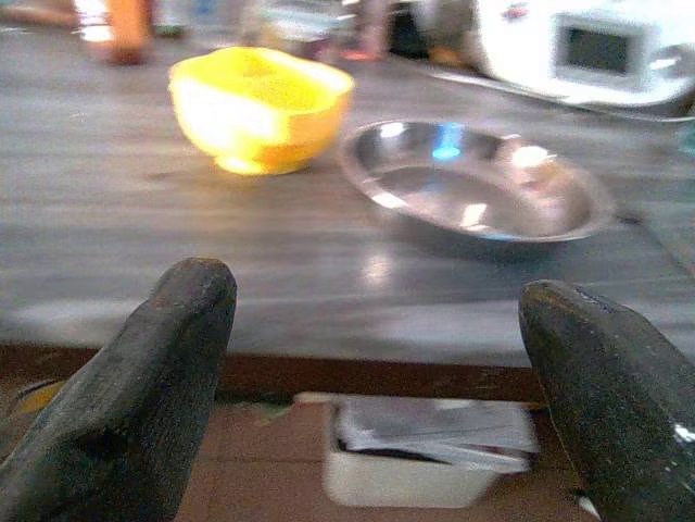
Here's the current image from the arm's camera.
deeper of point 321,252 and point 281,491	Point 281,491
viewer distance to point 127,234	0.211 m
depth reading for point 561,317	0.085 m
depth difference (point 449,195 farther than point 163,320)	0.201 m
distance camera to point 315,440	0.899 m
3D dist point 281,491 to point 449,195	0.744 m
